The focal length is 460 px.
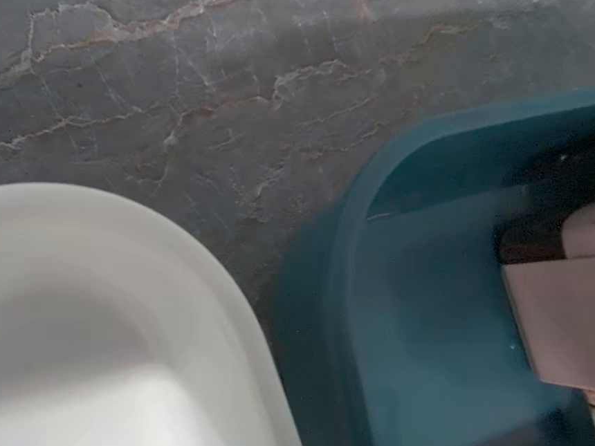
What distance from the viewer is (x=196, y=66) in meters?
0.177

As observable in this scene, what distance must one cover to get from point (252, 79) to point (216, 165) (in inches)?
1.46

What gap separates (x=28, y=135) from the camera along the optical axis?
144 millimetres

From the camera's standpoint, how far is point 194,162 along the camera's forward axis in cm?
17.0

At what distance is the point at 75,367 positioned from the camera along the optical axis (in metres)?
0.136

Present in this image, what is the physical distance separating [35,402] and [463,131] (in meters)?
0.144

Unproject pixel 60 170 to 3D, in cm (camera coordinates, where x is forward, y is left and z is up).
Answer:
(14.7, 8.1, 1.7)

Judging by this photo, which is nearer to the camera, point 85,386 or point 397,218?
point 85,386

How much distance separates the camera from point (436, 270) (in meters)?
0.210

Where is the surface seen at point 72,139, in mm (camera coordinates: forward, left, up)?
(150, 78, 27)

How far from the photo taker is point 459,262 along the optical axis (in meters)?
0.216

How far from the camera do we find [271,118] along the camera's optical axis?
18.8 cm

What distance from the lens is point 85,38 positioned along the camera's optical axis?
159 mm

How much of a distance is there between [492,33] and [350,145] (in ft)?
0.333

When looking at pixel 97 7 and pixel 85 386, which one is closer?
pixel 85 386

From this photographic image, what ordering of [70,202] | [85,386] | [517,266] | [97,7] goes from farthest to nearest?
1. [517,266]
2. [97,7]
3. [85,386]
4. [70,202]

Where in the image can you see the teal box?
[342, 313]

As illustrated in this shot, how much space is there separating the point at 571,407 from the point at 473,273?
0.074m
